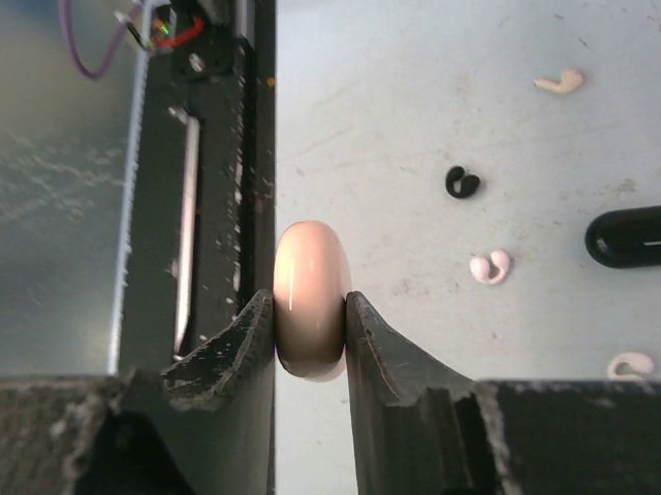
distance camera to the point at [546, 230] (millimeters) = 326
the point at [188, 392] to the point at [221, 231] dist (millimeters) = 340
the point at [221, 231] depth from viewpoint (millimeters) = 399
